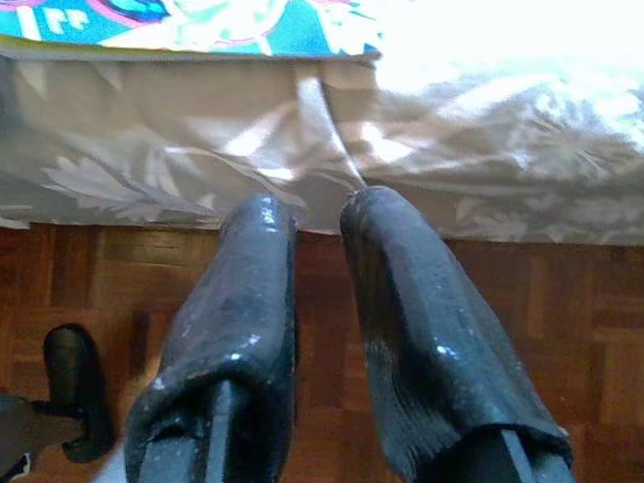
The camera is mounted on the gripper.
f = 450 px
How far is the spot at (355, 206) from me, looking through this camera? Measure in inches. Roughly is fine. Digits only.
4
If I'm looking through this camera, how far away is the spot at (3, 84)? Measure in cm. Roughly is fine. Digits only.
25
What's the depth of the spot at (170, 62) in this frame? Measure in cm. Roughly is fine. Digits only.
26
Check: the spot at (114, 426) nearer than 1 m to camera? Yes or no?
yes
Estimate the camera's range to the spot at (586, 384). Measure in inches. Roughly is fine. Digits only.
30
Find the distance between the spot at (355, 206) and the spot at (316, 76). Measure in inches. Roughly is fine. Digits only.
8
